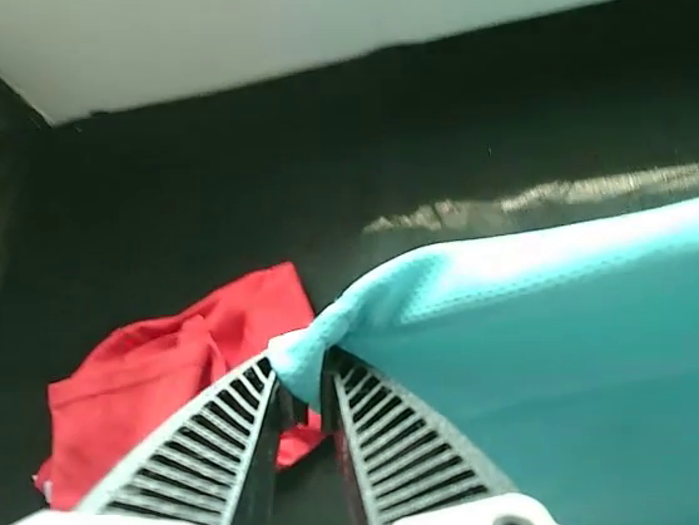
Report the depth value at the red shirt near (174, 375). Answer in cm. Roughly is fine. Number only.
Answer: 42
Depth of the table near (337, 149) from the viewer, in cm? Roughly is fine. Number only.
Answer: 52
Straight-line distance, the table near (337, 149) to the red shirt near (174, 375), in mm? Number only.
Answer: 242
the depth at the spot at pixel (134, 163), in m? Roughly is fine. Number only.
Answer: 0.60
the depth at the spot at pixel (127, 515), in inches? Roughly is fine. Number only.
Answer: 3
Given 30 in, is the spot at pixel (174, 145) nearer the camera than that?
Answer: yes
